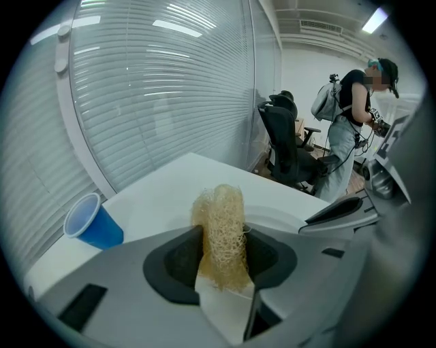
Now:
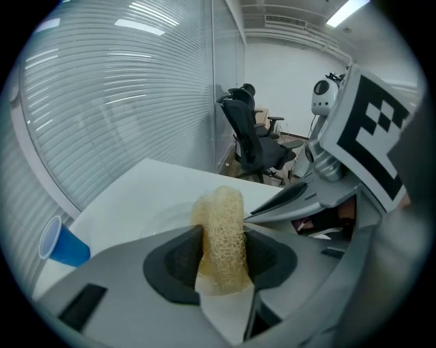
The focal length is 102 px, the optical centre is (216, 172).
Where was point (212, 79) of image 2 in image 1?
[252, 83]
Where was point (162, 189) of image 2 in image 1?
[210, 187]
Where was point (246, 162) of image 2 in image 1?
[279, 172]
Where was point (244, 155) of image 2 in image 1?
[279, 164]
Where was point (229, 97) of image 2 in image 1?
[271, 103]
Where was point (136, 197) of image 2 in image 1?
[181, 191]
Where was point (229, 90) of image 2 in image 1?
[271, 96]
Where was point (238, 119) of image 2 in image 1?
[276, 127]
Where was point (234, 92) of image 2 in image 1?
[276, 99]
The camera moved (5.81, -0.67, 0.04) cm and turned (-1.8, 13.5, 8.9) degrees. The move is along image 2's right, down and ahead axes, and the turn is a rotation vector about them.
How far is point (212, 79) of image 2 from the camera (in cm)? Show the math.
In image 1: (252, 83)
Lens distortion: too large to triangulate
Depth by eye ≈ 69.9 cm
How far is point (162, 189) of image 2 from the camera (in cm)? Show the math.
In image 1: (210, 187)
Lens distortion: too large to triangulate
Depth by eye ≈ 19.9 cm
